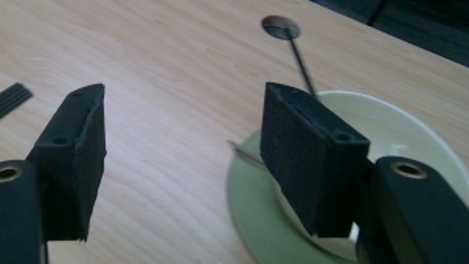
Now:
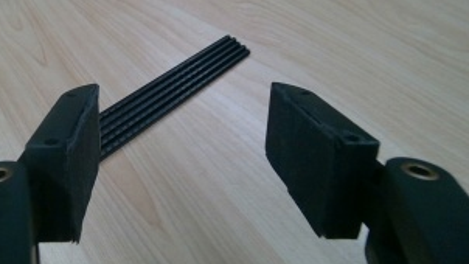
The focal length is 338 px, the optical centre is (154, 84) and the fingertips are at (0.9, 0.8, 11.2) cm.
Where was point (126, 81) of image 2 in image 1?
out of view
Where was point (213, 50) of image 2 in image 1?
[5, 94]
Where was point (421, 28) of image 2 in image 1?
[153, 67]
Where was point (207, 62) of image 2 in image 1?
out of view
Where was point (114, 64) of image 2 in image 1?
out of view
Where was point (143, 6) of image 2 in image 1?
out of view
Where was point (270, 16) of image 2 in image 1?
[54, 65]
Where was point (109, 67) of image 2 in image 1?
out of view
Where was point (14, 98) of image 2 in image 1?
out of view
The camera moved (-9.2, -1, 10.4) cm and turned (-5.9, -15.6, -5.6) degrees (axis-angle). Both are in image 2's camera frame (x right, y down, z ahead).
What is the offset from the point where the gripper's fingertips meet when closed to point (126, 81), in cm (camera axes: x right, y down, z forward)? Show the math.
Match in image 1: out of view, so can't triangulate
Estimated depth: about 23.4 cm
Right of the camera = (x - centre x) * depth / focal length = (126 - 154) * 23.4 / 338 = -1.9 cm
Down from the camera = (y - centre y) * depth / focal length = (81 - 84) * 23.4 / 338 = -0.2 cm
Offset = (right, down, depth) - fingertips = (-1.9, -0.2, 23.4) - (0.9, 0.8, 11.2) = (-2.8, -1.0, 12.2) cm
Between the fingers? no
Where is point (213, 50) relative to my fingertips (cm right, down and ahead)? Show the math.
Match in image 1: (5, 94)
Lens distortion: small
Corrected for the turn = (5, 94) rotated by (5.9, 15.6, 5.6) degrees = (106, 50)
Parallax in x = 106 - 213 = -107 px
Pixels from centre = 106 - 154 = -48 px
Depth = (focal length * move right - pixels from centre * move ahead) / parallax = (338 * (-9.2) - (-48) * 10.4) / (-107) = (-3109.6 - (-499.2)) / (-107) = -2610.4 / (-107) = 24.4 cm
Right of the camera = (x - centre x) * depth / focal length = (213 - 154) * 24.4 / 338 = 4.3 cm
Down from the camera = (y - centre y) * depth / focal length = (50 - 84) * 24.4 / 338 = -2.5 cm
Offset = (right, down, depth) - fingertips = (4.3, -2.5, 24.4) - (0.9, 0.8, 11.2) = (3.4, -3.3, 13.2) cm
Between the fingers? no
